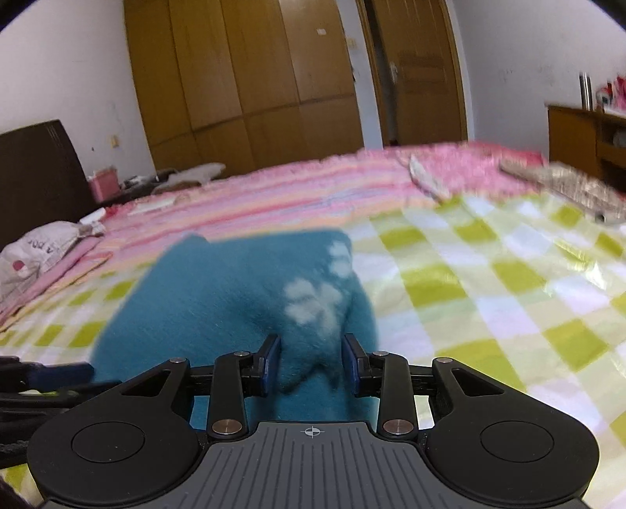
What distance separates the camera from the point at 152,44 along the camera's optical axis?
1527 millimetres

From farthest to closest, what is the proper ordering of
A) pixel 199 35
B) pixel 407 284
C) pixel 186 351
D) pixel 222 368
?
pixel 199 35 > pixel 407 284 > pixel 186 351 > pixel 222 368

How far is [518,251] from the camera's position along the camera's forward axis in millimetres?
300

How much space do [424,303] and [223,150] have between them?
7.141 ft

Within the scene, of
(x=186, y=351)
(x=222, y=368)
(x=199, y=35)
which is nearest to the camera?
(x=222, y=368)

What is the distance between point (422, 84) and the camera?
212.7cm

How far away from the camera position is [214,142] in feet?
6.584

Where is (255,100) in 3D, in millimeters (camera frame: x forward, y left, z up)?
(1859, 428, 1246)

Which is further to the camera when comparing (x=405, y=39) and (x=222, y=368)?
(x=405, y=39)

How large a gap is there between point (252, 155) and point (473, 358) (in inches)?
86.03

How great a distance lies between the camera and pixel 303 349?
0.132 m

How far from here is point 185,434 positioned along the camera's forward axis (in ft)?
0.169

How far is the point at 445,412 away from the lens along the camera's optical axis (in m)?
0.068

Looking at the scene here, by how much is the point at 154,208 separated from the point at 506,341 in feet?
3.809

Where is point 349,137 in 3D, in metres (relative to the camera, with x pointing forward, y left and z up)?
(2.035, -0.266, 0.998)

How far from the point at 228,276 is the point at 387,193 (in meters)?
0.446

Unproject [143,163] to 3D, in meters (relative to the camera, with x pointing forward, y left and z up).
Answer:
(1.933, 1.364, 0.848)

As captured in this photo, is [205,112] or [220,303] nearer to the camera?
[220,303]

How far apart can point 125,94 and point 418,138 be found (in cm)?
256.4

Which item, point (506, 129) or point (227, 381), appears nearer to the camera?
point (227, 381)

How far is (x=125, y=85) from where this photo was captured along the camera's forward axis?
62.65 inches

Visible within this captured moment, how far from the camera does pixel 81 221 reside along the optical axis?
1.017 m

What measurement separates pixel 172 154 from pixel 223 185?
4.680ft
